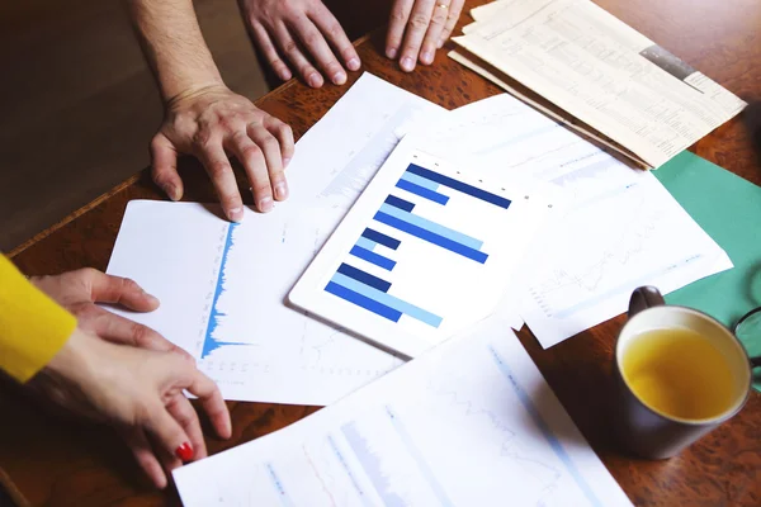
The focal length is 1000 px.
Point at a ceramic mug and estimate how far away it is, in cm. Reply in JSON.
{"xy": [644, 413], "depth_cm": 67.2}
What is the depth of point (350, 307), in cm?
78.1
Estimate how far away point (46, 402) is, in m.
0.723
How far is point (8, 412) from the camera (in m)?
0.729
